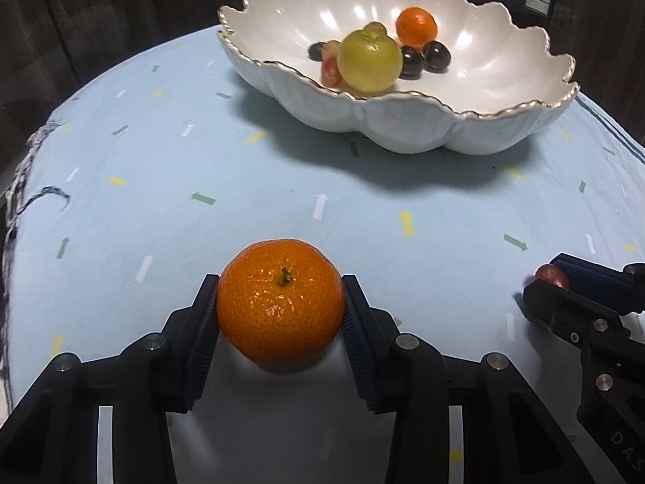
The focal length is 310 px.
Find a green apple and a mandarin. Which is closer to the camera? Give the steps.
Green apple: at (370, 59), depth ≈ 18.6 cm
Mandarin: at (279, 292), depth ≈ 9.3 cm
Compare the depths: 9.3 < 18.6
Answer: mandarin
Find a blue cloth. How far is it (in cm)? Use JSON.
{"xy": [168, 126], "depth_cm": 22.7}
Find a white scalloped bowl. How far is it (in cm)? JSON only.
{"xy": [503, 86], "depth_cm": 20.7}
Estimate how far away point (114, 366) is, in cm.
7.1
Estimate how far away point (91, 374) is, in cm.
6.6
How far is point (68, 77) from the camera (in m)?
0.36
